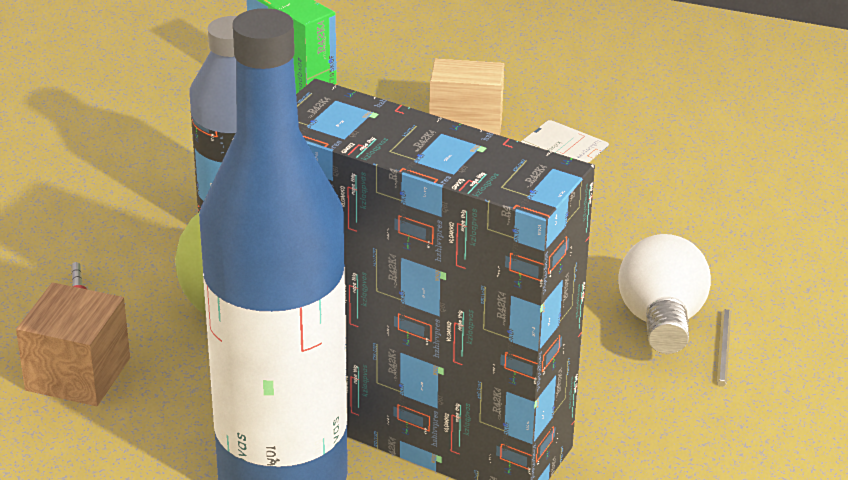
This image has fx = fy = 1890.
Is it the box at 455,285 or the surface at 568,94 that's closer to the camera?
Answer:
box at 455,285
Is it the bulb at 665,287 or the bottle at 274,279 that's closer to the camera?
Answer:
bottle
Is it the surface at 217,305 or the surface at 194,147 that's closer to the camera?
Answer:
surface at 217,305
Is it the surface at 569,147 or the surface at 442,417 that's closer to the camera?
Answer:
surface at 442,417
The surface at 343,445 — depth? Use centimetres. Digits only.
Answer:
107.9
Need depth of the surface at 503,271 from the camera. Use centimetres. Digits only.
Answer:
99.6
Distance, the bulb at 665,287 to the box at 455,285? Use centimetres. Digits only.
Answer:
20.9
